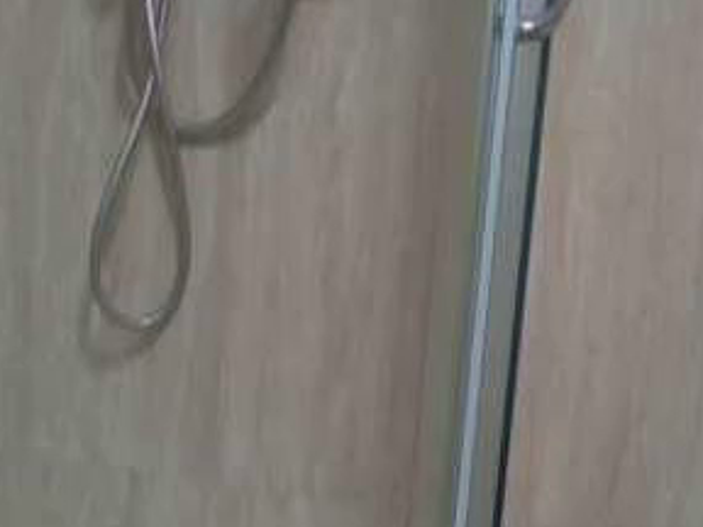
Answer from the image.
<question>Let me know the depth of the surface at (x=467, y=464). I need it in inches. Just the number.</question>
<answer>26.1</answer>
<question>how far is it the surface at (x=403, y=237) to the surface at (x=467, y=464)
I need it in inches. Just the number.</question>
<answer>18.0</answer>
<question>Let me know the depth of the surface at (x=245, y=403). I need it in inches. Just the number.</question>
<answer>43.2</answer>
